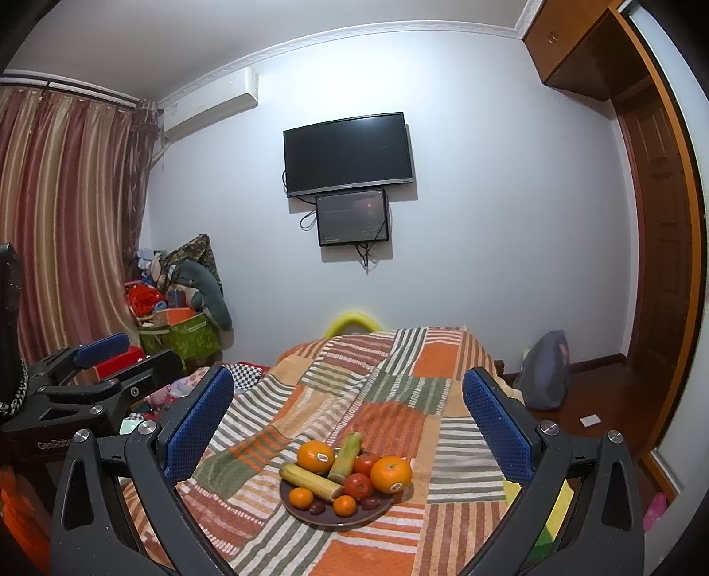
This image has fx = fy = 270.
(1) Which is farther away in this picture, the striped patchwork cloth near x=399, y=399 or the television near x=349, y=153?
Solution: The television.
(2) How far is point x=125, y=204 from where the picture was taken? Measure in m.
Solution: 1.48 m.
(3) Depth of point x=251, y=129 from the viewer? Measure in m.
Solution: 1.51 m.
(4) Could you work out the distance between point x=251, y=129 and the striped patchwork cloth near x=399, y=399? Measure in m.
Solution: 1.79 m.
